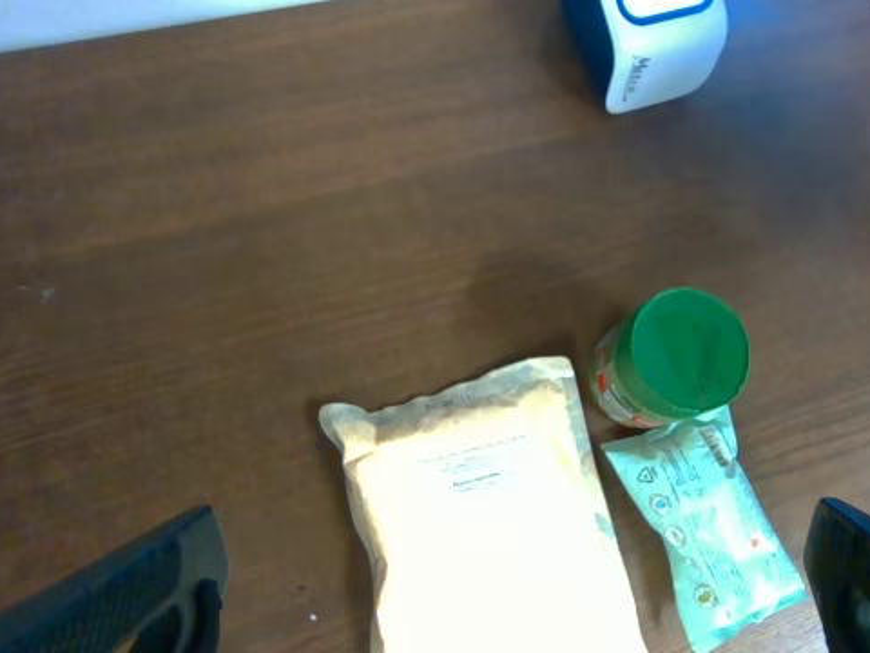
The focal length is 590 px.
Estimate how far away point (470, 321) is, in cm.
37.3
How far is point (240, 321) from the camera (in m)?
0.352
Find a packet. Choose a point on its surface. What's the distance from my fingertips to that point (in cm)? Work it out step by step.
Where the fingertips would meet: at (513, 536), depth ~ 9.5 cm
Packet: at (475, 492), depth ~ 32.5 cm
Ahead = object depth - fingertip depth = 32.5 - 9.5 = 23.0 cm
Right of the fingertips ~ -2.3 cm
Down from the fingertips ~ 5.7 cm
Straight-line distance = sqrt(ahead**2 + right**2 + down**2) = sqrt(23.0**2 + (-2.3)**2 + 5.7**2) = 23.8 cm
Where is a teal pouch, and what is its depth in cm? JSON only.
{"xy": [738, 581], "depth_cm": 32.1}
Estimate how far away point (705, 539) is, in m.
0.324
